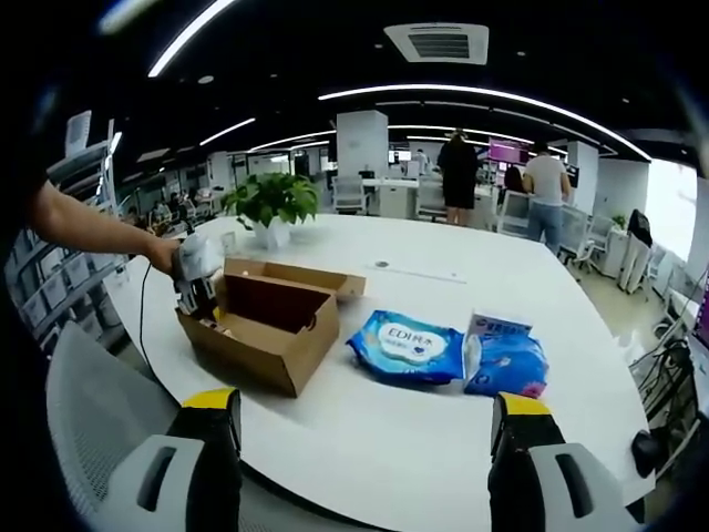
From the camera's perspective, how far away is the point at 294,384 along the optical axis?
0.291 metres

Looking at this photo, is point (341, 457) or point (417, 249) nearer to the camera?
point (341, 457)

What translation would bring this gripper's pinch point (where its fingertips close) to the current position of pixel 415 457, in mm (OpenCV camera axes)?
(50, 152, 95)

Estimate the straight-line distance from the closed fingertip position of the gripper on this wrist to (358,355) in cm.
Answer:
22.9

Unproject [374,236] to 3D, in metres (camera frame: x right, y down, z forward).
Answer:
(0.039, -0.195, 0.939)

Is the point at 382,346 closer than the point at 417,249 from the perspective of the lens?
Yes

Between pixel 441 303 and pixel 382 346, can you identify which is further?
pixel 441 303

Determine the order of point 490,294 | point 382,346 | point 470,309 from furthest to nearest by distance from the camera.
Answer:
point 490,294, point 470,309, point 382,346

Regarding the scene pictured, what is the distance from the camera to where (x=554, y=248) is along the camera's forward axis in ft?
5.886

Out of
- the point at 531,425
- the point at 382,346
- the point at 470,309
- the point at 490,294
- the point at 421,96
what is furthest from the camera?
the point at 421,96

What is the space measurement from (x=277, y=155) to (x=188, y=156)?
8.242 feet

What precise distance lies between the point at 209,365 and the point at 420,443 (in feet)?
1.221

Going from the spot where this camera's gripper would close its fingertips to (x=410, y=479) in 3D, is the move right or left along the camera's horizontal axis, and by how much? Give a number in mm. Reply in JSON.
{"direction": "right", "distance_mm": 40}

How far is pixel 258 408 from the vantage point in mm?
281

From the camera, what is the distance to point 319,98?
336.4 centimetres

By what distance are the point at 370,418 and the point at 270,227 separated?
2.473ft

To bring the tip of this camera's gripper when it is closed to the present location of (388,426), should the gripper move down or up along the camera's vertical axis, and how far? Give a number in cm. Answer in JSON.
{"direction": "down", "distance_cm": 12.9}

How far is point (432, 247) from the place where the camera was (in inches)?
32.60

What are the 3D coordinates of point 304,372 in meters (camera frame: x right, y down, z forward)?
(-0.088, 0.127, 0.314)

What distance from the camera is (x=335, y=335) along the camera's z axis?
0.408 m

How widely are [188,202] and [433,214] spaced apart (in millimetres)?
5462

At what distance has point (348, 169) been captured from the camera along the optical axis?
5.177 metres

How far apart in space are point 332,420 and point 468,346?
234mm

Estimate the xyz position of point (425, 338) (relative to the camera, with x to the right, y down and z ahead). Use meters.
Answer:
(0.098, 0.088, 0.366)

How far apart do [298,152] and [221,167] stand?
2.202 meters

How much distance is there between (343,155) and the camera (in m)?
5.061

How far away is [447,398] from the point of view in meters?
0.297
